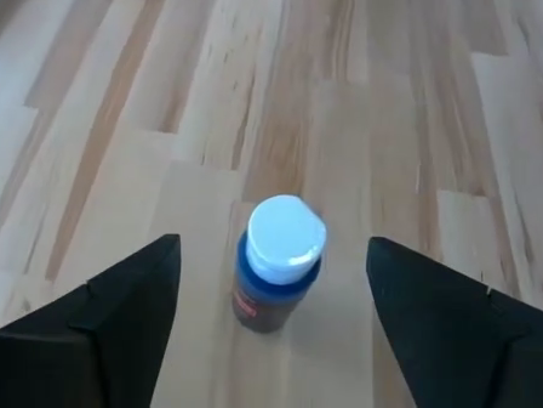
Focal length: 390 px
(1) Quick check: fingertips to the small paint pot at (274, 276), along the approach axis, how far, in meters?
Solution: about 0.023 m
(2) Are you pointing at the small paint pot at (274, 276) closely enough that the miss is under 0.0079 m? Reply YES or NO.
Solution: NO
